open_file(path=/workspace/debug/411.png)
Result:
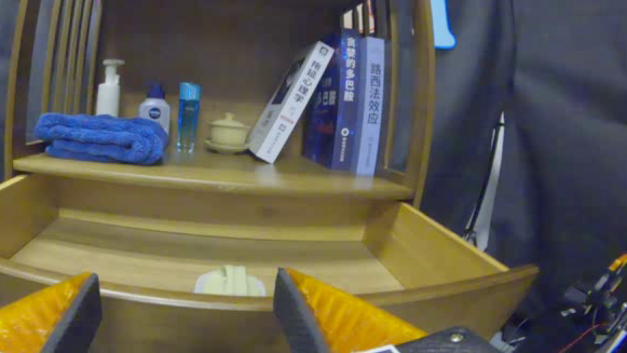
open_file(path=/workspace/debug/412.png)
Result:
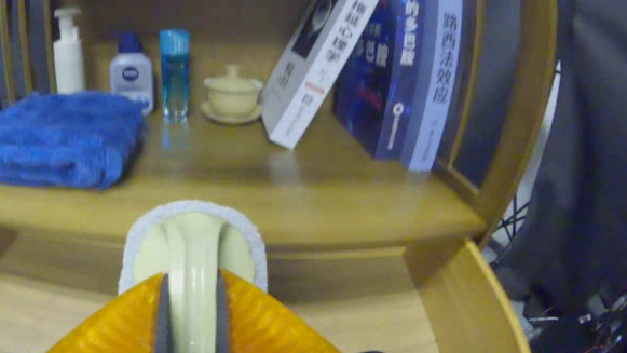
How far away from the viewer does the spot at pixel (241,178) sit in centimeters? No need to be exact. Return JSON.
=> {"value_cm": 34}
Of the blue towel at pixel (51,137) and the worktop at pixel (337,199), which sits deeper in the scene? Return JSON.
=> {"value": "worktop"}
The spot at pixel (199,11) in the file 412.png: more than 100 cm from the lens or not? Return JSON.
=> {"value": false}
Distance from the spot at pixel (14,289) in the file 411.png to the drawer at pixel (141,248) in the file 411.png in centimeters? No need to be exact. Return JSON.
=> {"value_cm": 28}
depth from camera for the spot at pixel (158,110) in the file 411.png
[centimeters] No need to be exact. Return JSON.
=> {"value_cm": 61}
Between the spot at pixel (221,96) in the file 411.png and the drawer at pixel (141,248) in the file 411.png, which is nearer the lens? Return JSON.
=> {"value": "drawer at pixel (141,248) in the file 411.png"}
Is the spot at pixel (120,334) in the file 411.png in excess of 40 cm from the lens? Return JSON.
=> {"value": false}
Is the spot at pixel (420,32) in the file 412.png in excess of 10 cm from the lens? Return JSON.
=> {"value": true}
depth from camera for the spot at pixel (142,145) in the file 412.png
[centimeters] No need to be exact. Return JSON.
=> {"value_cm": 37}
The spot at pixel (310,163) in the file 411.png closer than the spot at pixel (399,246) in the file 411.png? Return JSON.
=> {"value": false}
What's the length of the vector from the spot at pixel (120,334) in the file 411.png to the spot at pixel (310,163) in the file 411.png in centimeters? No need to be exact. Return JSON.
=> {"value_cm": 51}
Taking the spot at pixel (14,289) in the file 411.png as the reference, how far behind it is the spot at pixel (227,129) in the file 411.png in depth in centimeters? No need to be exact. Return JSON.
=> {"value_cm": 47}
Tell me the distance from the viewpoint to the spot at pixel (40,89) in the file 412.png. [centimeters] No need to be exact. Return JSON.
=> {"value_cm": 37}
